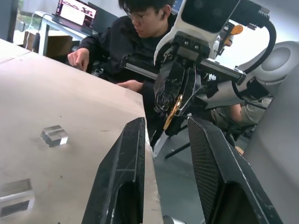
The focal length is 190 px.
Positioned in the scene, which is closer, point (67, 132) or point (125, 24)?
point (67, 132)

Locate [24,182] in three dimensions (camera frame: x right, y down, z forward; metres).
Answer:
(-0.147, 0.080, 0.211)

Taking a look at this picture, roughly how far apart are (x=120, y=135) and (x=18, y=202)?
186 mm

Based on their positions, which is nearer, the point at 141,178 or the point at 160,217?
the point at 141,178

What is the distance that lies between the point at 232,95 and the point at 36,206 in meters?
0.333

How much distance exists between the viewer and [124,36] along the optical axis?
899 mm

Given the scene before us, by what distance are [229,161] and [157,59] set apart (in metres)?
0.167

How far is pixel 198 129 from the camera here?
0.083m

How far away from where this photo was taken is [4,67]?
16.69 inches

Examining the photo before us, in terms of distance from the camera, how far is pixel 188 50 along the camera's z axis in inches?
7.06

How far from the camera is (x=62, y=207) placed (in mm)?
207

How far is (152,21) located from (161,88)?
816 mm

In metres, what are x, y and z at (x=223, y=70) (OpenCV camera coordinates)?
(0.074, -0.045, 0.195)

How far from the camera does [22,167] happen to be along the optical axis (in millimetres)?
228

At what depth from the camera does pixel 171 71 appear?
0.482ft

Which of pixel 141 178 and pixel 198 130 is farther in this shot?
pixel 198 130

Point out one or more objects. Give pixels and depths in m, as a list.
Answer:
- person (136, 42): 0.888 m

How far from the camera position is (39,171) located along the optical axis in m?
0.233
